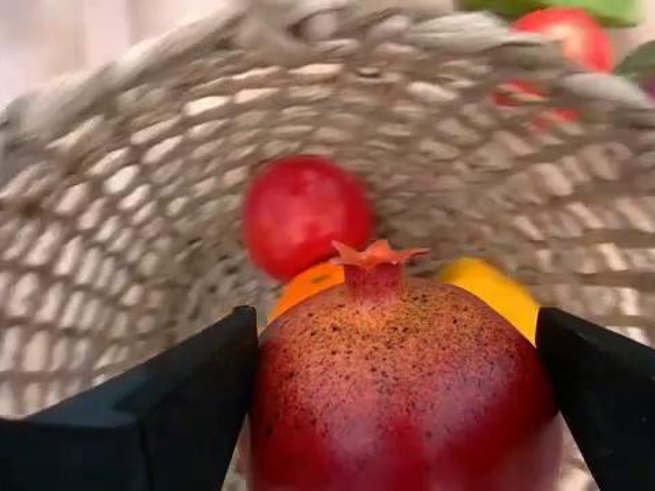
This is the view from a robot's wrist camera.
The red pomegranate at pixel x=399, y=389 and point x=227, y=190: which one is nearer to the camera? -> red pomegranate at pixel x=399, y=389
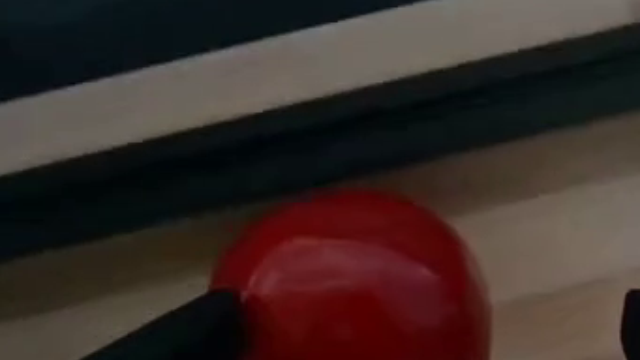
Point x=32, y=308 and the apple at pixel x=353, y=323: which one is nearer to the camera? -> apple at pixel x=353, y=323
